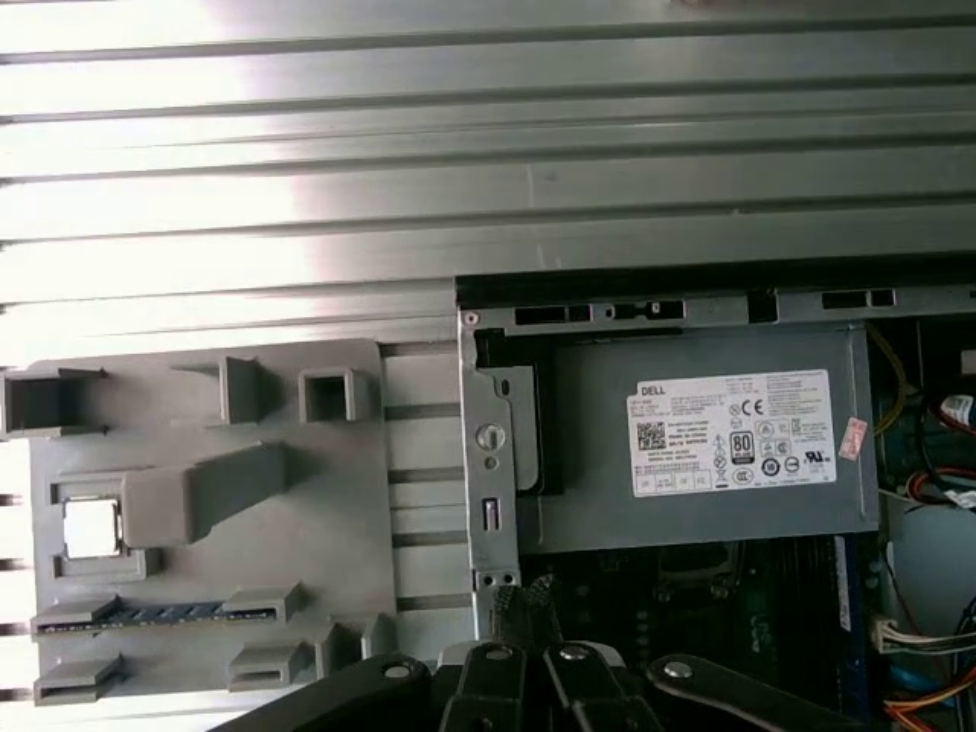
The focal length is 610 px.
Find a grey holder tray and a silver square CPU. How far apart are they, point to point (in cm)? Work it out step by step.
Grey holder tray: pixel (151, 410), depth ≈ 37.0 cm
Silver square CPU: pixel (92, 529), depth ≈ 35.4 cm
Offset across the image ≈ 7.4 cm
Depth offset = 37.0 - 35.4 = 1.6 cm
Total distance = sqrt(offset across the image^2 + depth offset^2) = sqrt(7.4^2 + 1.6^2) = 7.6 cm
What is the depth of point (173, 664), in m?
0.366
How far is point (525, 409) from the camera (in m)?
0.211
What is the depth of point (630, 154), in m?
0.388
